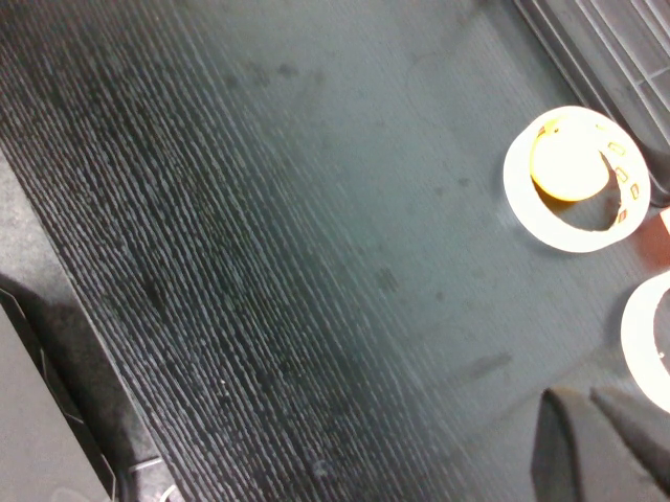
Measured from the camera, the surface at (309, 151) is 375 millimeters away.
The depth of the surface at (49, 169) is 334 millimeters.
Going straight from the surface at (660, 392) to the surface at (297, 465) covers 218 millimeters.
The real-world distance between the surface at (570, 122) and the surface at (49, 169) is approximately 305 millimeters.
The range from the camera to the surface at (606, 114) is 425 millimeters.
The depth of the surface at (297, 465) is 328 millimeters.
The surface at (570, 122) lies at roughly 399 millimeters from the camera.
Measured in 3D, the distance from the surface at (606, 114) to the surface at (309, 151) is 205 millimeters.
